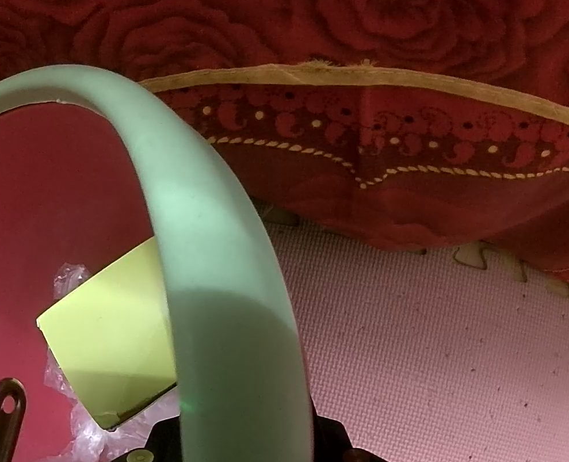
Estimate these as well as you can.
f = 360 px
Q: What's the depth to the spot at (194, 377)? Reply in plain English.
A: Measured from the camera, the spot at (194, 377) is 2.2 inches away.
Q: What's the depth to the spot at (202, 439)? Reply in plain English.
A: Measured from the camera, the spot at (202, 439) is 2.0 inches away.
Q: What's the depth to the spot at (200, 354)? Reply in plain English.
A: Measured from the camera, the spot at (200, 354) is 2.2 inches away.
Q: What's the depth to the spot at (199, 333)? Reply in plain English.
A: Measured from the camera, the spot at (199, 333) is 2.3 inches away.
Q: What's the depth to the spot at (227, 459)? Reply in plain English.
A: Measured from the camera, the spot at (227, 459) is 1.9 inches away.
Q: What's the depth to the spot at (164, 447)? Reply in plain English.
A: Measured from the camera, the spot at (164, 447) is 2.9 inches away.
